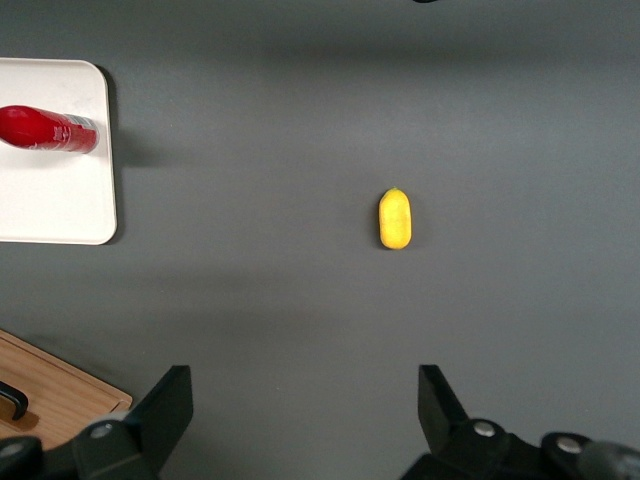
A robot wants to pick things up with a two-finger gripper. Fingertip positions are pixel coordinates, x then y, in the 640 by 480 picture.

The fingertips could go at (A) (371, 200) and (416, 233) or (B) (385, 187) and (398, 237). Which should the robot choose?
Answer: A

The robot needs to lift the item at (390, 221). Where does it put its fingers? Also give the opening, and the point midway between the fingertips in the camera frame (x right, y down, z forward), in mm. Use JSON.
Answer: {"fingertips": [[370, 218], [414, 216]], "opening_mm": 64, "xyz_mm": [99, -34, 566]}

